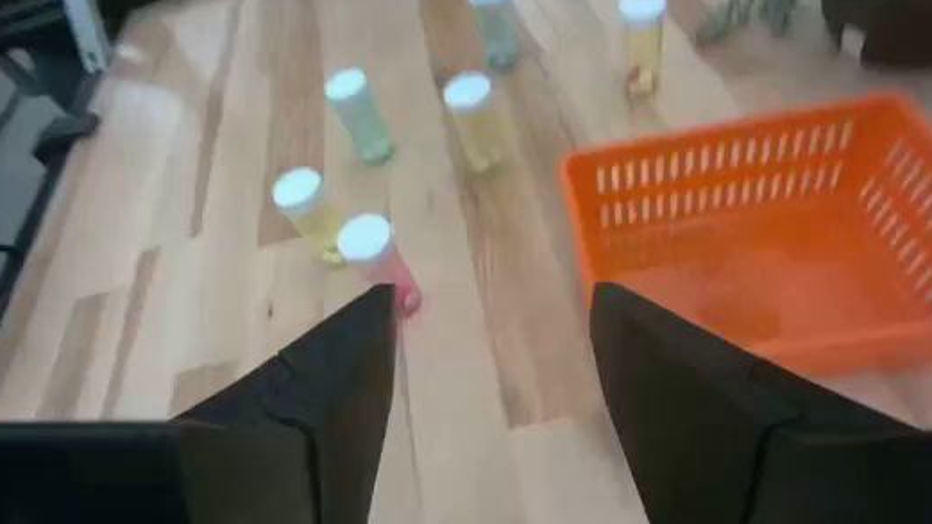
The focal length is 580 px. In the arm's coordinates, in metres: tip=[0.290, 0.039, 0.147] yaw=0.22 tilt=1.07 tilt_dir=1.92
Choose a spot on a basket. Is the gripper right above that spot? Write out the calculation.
Basket: at (761, 229)
Going straight down, the gripper lands at: (562, 509)
Gap right in the image ≈ 0.115 m
Gap up in the image ≈ 0.120 m
Image right, in the arm's axes = (cos(yaw), sin(yaw)) = (cos(0.22), sin(0.22)) = (0.976, 0.218)
Image up, in the arm's axes = (-sin(yaw), cos(yaw)) = (-0.218, 0.976)
Move = gap right × image right + gap up × image up = 0.115 × (0.976, 0.218) + 0.120 × (-0.218, 0.976) = (0.086, 0.142) m
Target = tip + move = (0.290, 0.039) + (0.086, 0.142) = (0.376, 0.181) m
Distance to move = √(0.086² + 0.142²) = 0.166 m
Lined up (within 0.02 m)? 0.166 ≥ 0.02, so no
